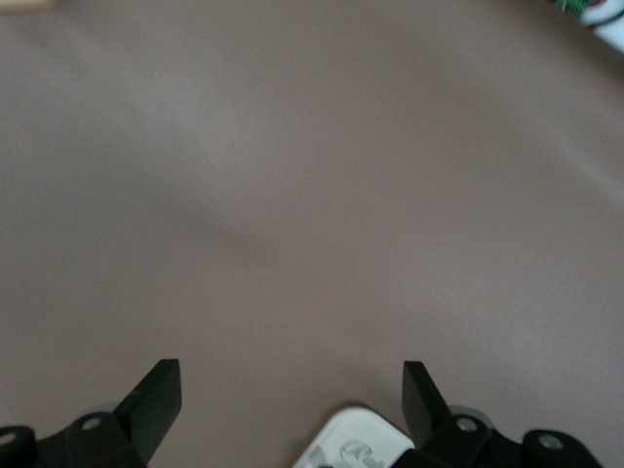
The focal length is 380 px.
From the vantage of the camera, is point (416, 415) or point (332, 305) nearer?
point (416, 415)

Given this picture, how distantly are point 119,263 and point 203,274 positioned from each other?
9.0cm

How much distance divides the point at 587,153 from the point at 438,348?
9.66 inches

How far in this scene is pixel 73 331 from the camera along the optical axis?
0.394 metres

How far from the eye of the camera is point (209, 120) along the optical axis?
1.269ft

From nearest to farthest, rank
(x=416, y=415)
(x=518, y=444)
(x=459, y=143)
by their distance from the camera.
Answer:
(x=518, y=444)
(x=416, y=415)
(x=459, y=143)

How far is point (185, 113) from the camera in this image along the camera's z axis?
1.271 feet

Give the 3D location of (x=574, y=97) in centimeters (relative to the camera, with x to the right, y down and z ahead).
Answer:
(25.9, -14.1, 37.3)

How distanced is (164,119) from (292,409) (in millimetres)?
327

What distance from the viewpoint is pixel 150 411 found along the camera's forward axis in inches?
4.87

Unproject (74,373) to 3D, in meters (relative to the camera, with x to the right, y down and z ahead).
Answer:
(-0.254, 0.143, 0.395)

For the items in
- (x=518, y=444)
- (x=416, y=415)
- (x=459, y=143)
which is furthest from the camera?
(x=459, y=143)

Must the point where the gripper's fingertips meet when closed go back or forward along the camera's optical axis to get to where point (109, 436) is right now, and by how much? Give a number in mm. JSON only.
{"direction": "back", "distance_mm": 66}

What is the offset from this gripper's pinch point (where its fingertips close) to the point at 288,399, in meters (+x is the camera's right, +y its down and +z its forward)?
(-0.017, 0.104, 0.223)

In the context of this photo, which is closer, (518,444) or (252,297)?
(518,444)

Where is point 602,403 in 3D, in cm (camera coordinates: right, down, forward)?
(28.8, 16.6, 37.6)

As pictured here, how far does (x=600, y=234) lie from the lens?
0.374 metres

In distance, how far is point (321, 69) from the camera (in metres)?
0.382

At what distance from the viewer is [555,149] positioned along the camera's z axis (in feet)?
1.229

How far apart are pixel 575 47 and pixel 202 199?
0.404 meters

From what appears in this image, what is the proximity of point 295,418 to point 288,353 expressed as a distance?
0.068m

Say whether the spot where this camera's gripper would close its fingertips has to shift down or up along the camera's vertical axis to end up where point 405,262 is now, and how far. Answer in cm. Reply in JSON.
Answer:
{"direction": "up", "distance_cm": 3.7}

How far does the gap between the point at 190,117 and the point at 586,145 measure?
400 mm

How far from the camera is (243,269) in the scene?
38.8 centimetres

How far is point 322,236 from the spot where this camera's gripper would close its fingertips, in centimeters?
23.0

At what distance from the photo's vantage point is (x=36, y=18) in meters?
0.391
